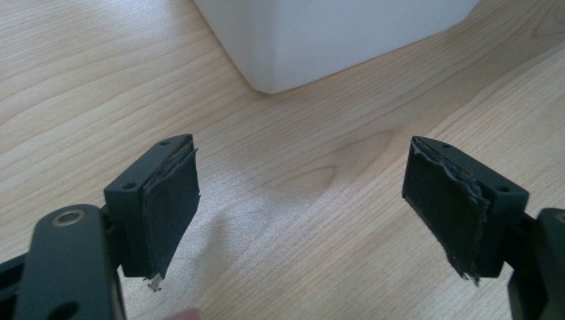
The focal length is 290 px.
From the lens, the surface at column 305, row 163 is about 14 cm away.
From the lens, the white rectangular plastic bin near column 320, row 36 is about 13 cm away.
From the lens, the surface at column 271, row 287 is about 12 cm away.
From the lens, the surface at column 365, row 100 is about 16 cm away.
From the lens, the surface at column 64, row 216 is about 7 cm away.
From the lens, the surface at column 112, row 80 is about 16 cm away.
